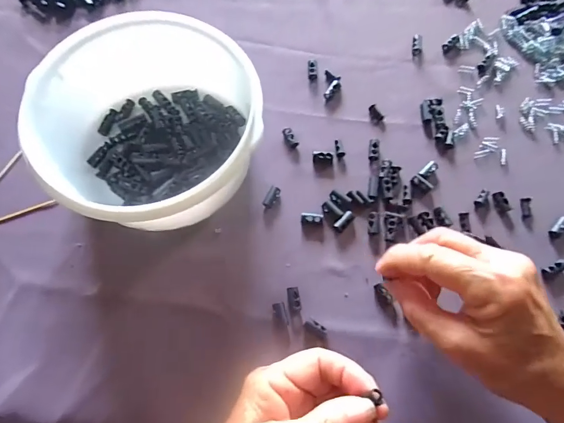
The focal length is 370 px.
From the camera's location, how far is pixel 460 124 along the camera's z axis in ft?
1.10

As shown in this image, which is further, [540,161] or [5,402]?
[540,161]

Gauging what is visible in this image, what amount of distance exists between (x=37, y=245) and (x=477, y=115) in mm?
394

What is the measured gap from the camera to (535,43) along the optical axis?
358 mm

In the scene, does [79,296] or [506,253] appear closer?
[506,253]

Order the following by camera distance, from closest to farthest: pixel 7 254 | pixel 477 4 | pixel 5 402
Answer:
pixel 5 402 → pixel 7 254 → pixel 477 4

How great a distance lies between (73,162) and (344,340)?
25.5 centimetres

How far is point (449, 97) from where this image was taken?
0.34 meters

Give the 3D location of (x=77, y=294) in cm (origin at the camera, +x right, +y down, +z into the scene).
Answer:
(-15.7, 6.3, 28.3)

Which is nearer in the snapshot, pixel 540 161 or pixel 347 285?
pixel 347 285

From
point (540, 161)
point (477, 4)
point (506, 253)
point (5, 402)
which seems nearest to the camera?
point (506, 253)

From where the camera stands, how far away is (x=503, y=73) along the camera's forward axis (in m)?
0.35

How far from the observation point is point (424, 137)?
0.33m

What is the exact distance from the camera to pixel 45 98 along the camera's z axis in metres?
0.27

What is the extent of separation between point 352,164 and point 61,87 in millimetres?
240

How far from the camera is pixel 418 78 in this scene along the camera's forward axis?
353 mm

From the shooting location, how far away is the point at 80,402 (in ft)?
0.85

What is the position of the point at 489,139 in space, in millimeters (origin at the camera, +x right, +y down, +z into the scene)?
(185, -65, 333)

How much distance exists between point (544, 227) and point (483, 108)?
0.12 m

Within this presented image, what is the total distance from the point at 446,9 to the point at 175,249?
35.7 cm

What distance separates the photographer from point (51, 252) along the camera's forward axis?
29.3 centimetres

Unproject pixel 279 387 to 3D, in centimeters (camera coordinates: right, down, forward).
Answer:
(-0.2, 10.7, 22.4)

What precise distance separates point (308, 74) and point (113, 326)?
274 mm
